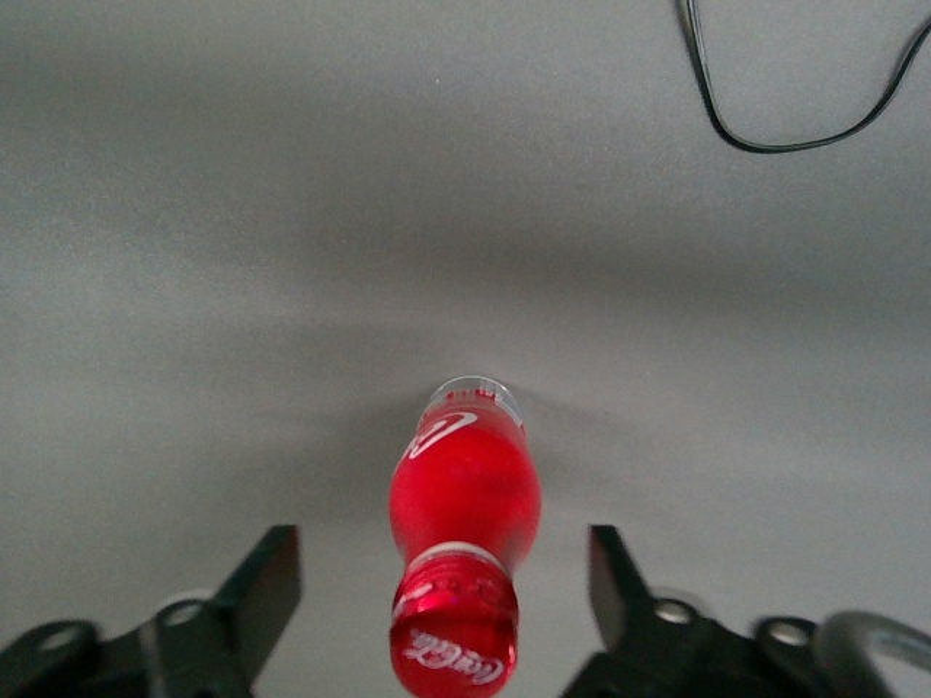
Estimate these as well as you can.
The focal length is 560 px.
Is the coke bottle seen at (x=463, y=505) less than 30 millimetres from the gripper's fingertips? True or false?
true

